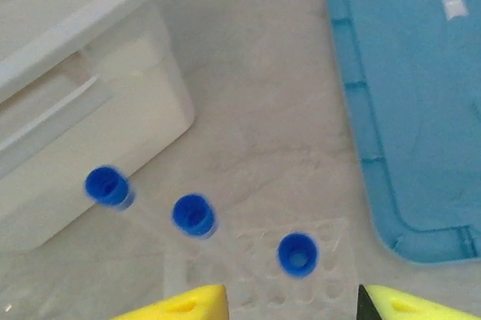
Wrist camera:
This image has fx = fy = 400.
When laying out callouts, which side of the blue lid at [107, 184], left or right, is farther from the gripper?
Left.
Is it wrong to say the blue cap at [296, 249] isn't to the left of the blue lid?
No.
